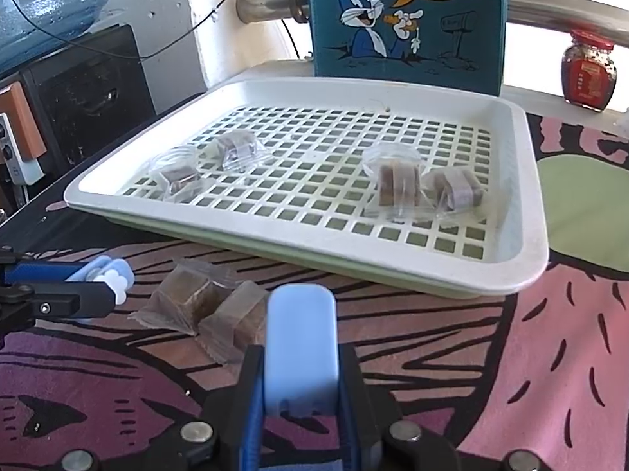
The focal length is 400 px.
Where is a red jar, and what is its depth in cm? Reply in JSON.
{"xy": [589, 71], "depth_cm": 36.3}
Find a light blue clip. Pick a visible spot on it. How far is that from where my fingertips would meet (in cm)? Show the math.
Where the fingertips would meet: pixel (304, 362), depth ≈ 12.9 cm
Light blue clip: pixel (300, 372), depth ≈ 10.4 cm
Ahead = object depth − fingertip depth = 10.4 − 12.9 = -2.5 cm
Right of the fingertips ≈ -0.1 cm
Down from the fingertips ≈ -0.4 cm
Total distance = √(ahead² + right² + down²) = √((-2.5)² + (-0.1)² + (-0.4)²) = 2.5 cm
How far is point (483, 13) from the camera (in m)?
0.367
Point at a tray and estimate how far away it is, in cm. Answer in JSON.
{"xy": [296, 210], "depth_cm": 24.2}
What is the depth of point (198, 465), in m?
0.069
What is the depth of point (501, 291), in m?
0.144
